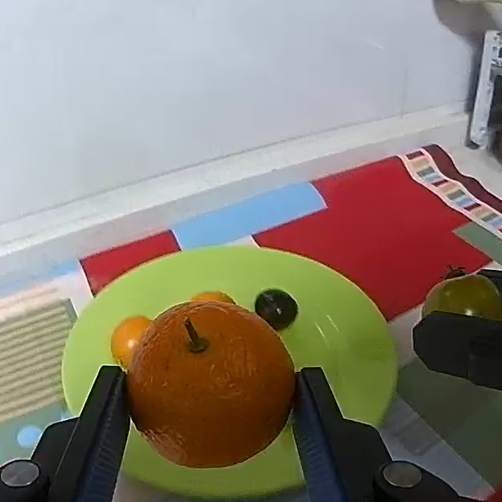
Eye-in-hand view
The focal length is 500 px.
Input: In an unmirrored copy of the camera image, which side of the tomato seen at <461, 296> would the large orange seen at <208, 352> appear on: left or right?
Output: Left.
Input: In 'from the camera, the large orange seen at <208, 352> is on the ___ of the tomato seen at <461, 296>', which option is correct, left or right?
Output: Left.
Input: Is the right half of the image free of the part of the lime-green plate seen at <338, 352>?
Output: No.
Input: Suppose a half-photo thumbnail must exclude the part of the lime-green plate seen at <338, 352>. Which half, left or right, should it show?
Output: Left.
